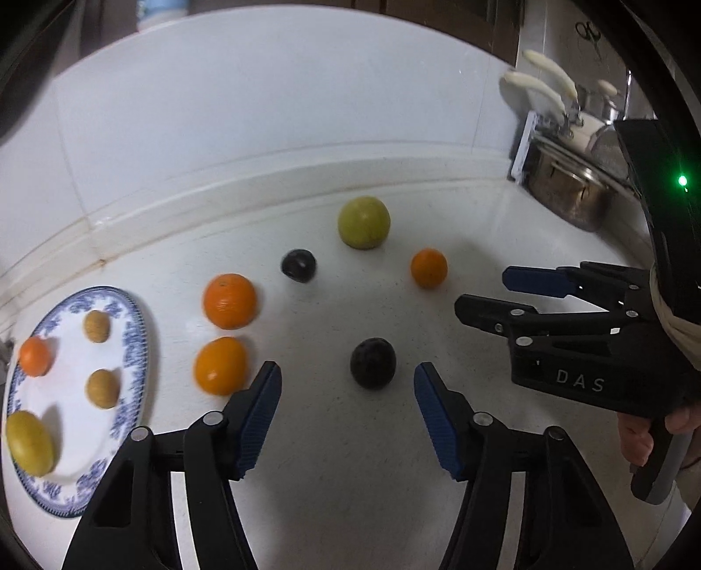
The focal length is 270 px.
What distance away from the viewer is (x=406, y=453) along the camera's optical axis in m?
0.13

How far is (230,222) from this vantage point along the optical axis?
0.894 ft

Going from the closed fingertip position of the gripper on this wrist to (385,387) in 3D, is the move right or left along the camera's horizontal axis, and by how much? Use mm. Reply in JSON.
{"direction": "right", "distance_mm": 23}

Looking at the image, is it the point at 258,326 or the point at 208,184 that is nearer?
the point at 258,326

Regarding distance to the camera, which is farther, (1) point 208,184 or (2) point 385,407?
(1) point 208,184

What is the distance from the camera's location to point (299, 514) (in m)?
0.10

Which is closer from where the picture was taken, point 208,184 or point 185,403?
point 185,403

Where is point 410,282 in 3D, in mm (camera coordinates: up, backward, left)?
(13, -221, -53)

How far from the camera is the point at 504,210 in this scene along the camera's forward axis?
34.1 cm

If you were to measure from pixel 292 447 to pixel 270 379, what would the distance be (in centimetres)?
5.8

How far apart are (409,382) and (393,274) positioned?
99mm

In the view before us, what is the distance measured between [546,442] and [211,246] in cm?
28.8

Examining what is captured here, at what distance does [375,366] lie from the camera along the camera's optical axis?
146 mm

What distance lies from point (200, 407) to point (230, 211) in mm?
220

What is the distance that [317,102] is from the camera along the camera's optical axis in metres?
0.24

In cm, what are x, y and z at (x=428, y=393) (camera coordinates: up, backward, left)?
(-3.5, -9.0, -2.9)

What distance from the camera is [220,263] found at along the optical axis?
227 millimetres

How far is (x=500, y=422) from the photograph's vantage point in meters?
0.07

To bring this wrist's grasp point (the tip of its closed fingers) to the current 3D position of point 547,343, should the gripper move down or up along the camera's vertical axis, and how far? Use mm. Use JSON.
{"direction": "up", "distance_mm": 18}

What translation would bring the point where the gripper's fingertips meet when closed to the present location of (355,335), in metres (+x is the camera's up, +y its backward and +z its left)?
(0.009, -0.051, -0.006)

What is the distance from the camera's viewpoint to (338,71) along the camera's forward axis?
0.726ft

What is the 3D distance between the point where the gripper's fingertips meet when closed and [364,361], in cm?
1.9

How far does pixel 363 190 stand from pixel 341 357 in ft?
0.79

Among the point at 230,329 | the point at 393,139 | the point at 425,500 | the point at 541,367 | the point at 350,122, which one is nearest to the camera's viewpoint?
the point at 541,367

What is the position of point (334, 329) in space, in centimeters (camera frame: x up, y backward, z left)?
(-2.2, -18.5, 0.9)

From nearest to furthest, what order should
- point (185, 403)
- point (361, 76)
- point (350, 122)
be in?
point (185, 403), point (361, 76), point (350, 122)

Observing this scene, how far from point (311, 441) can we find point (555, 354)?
0.12 meters
